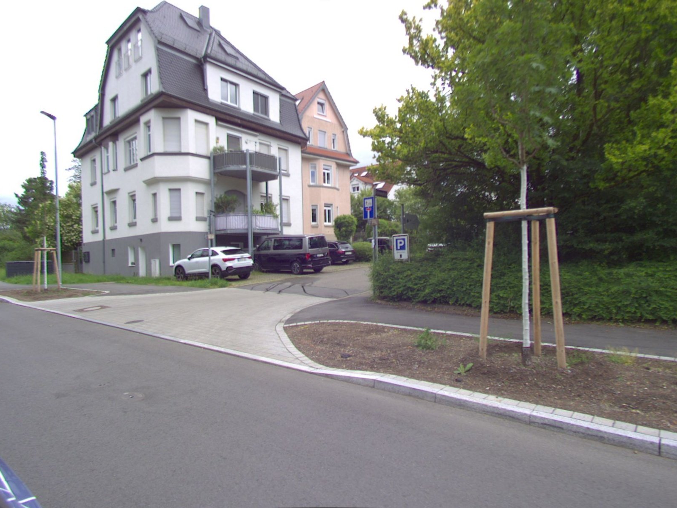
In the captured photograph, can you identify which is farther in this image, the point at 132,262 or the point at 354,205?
the point at 354,205

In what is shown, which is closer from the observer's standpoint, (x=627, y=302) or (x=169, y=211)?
(x=627, y=302)

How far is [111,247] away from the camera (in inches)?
1068

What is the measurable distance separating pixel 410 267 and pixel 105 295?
1104 cm

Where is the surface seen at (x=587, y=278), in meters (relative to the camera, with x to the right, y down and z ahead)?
(4.97, 0.47, 8.60)

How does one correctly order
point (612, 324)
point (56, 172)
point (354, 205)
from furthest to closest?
1. point (354, 205)
2. point (56, 172)
3. point (612, 324)

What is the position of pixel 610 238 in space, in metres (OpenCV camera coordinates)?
(5.60, -0.32, 8.85)

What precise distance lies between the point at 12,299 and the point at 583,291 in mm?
18632

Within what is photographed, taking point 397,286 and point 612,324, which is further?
point 397,286

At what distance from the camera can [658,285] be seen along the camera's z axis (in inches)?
294

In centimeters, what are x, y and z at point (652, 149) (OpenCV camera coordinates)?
(489, -158, 671)

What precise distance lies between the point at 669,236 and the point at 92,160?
3272cm

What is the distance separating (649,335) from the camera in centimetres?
649

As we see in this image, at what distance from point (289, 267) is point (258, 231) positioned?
3126 mm

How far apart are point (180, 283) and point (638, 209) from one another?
52.6 ft

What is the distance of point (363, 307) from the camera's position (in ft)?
34.4

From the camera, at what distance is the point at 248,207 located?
25.2 m

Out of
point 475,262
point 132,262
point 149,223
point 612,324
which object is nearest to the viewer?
point 612,324

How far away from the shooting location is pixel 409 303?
10428 millimetres

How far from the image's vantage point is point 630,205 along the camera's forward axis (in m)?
8.26

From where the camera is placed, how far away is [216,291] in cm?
1579

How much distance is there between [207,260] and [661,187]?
16273mm

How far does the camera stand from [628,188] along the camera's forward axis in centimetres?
851
